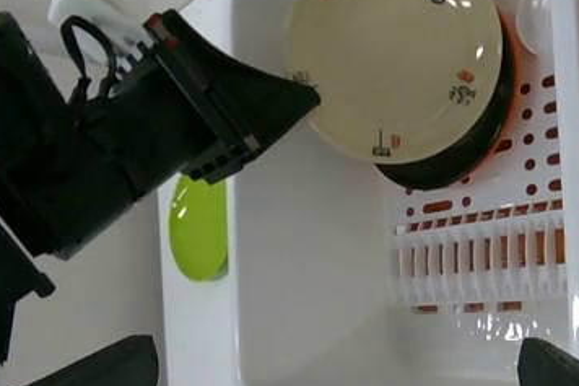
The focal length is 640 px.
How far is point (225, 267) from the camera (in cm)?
77.1
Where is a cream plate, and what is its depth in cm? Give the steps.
Position in the image: (394, 23)
Edge pixels: (311, 84), (493, 5)
Apparent span = sqrt((493 - 311)^2 + (84 - 5)^2) = 198 px
Physical span ≈ 13.7 cm
Depth = focal length * physical span / apparent span = 640 * 13.7 / 198 = 44.3 cm
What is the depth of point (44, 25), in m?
0.87
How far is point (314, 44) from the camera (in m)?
0.45
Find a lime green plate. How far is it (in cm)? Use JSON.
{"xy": [199, 227], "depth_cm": 80.7}
